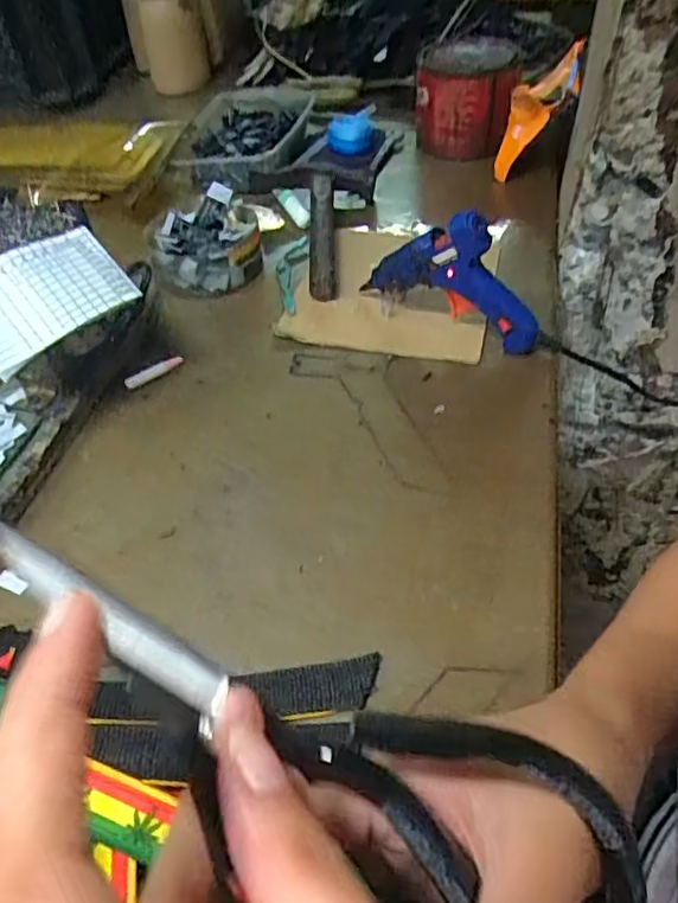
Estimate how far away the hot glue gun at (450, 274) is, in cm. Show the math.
Endpoints: (373, 271), (538, 342)
True size ≈ 13.1 cm
Size in pixels = √((538 - 373)² + (342 - 271)²) = 180 px
Focal length ≈ 670 px
Distance from the camera = focal length · true size / size in pixels = 670 · 13.1 / 180 = 48.8 cm
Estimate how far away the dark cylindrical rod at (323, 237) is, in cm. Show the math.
Endpoints: (323, 173), (323, 301)
True size ≈ 11.3 cm
Size in pixels = 301 - 173 = 128 px
Distance from the camera = focal length · true size / size in pixels = 670 · 11.3 / 128 = 59.1 cm
